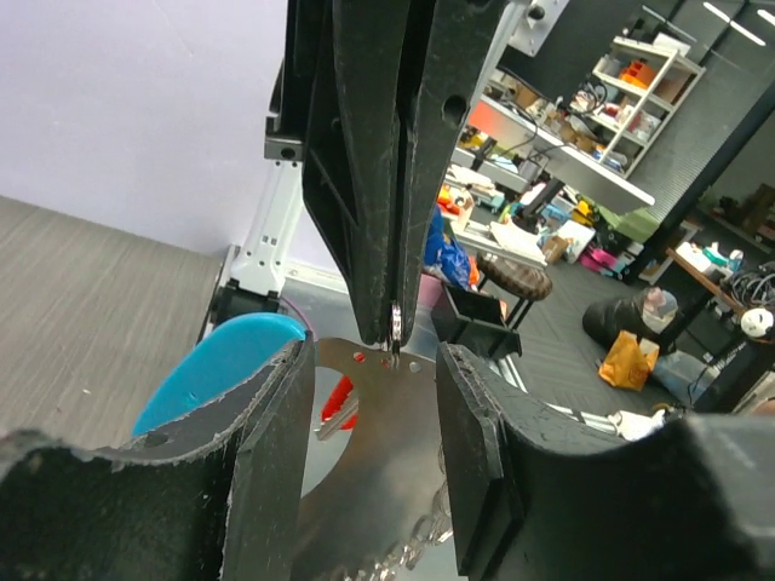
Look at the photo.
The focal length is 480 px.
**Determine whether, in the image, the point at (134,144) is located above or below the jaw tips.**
above

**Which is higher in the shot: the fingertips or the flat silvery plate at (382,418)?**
the fingertips

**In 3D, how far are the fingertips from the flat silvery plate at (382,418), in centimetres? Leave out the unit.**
2

